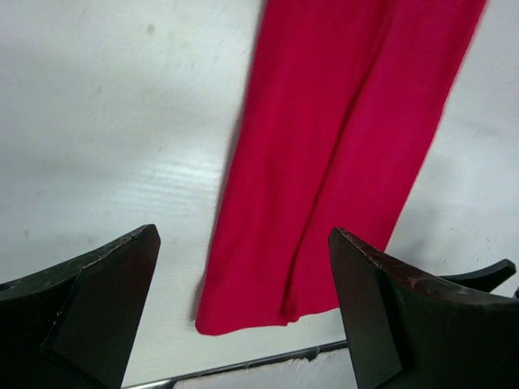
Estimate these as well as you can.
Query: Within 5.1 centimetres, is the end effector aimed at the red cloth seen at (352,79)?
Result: No
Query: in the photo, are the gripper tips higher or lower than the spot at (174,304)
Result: Higher
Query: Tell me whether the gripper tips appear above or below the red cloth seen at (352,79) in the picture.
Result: Below
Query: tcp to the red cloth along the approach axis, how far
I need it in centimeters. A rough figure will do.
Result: About 15 centimetres
